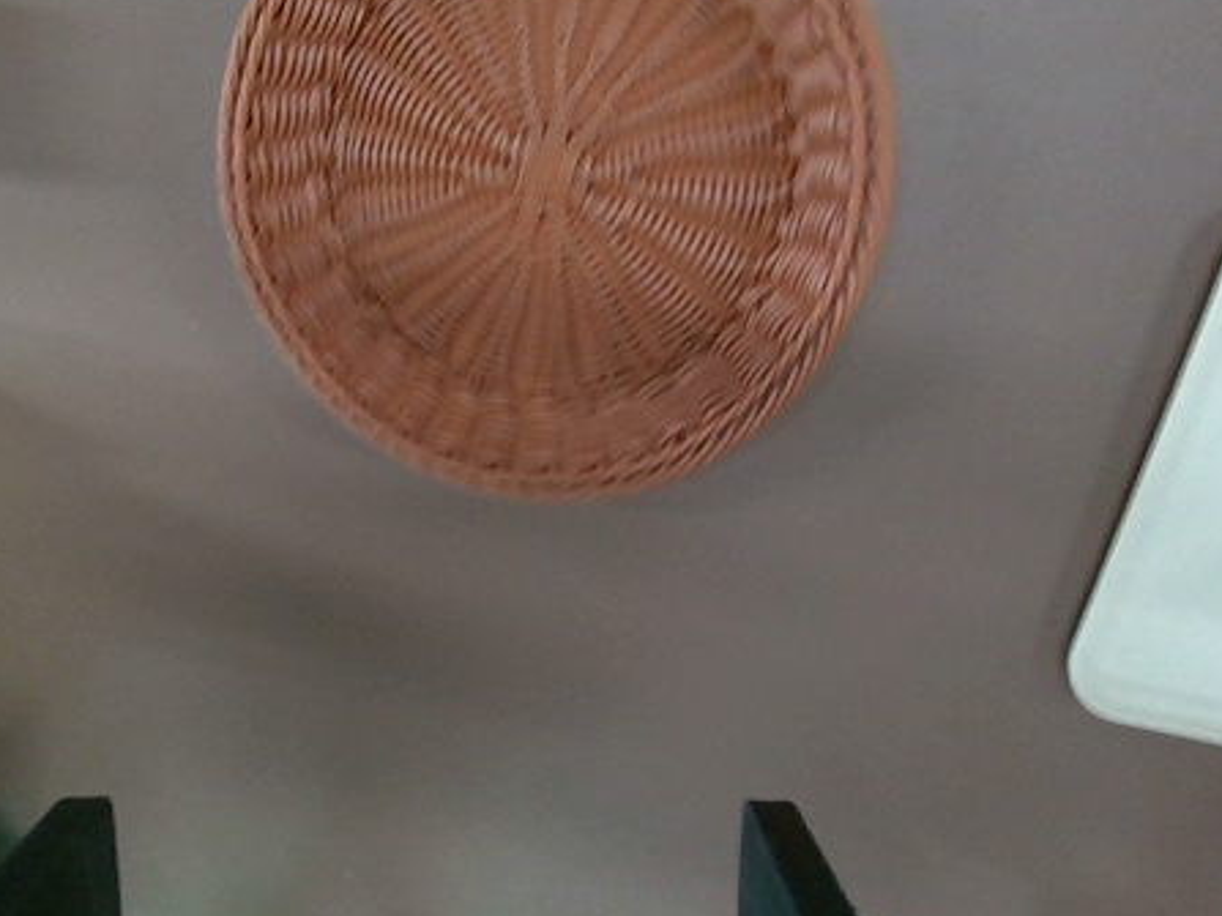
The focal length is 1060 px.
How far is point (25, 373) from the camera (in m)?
0.595
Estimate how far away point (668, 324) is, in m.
0.515
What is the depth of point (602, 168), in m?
0.497
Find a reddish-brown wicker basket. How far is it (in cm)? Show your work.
Position in the image: (553, 162)
Opposite edges: (222, 151), (889, 151)
Size in pixels = 889 − 222 = 667 px
Physical size ≈ 28.8 cm
Distance = focal length × physical size ÷ size in pixels = 1060 × 28.8 ÷ 667 = 45.8 cm
